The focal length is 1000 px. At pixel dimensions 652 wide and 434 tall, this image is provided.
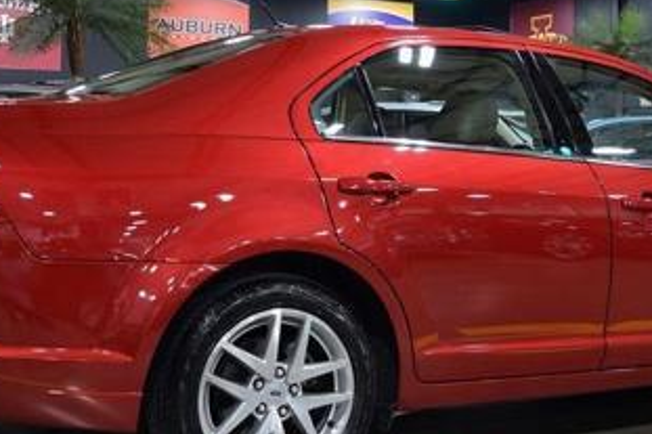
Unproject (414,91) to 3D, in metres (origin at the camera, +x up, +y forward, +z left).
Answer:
(0.39, 3.05, -0.27)

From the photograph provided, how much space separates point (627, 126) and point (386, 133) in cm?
122

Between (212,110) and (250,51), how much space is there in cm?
29

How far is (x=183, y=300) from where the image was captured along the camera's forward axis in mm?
2544

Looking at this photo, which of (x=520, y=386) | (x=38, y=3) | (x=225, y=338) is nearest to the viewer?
(x=225, y=338)

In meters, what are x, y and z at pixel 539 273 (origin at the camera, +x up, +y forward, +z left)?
(-0.17, 3.04, -0.65)

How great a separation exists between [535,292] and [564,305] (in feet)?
0.42

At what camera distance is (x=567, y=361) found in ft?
10.3

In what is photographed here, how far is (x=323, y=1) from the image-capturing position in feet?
86.4

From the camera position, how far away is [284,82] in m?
2.83

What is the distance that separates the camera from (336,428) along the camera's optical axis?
278 cm

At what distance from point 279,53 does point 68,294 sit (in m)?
0.94

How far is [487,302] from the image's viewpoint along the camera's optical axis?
2.97m

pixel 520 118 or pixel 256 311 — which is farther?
pixel 520 118

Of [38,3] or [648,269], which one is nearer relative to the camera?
[648,269]

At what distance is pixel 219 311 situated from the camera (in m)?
2.61

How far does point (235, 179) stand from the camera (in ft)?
8.63

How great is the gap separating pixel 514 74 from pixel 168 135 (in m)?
1.25

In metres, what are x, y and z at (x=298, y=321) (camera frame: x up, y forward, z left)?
(-0.28, 2.71, 0.07)

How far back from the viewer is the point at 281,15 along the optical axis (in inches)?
1002

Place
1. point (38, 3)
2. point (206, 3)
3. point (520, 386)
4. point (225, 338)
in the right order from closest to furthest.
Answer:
point (225, 338)
point (520, 386)
point (38, 3)
point (206, 3)

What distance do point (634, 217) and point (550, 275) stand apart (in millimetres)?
400

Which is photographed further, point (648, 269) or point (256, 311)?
point (648, 269)
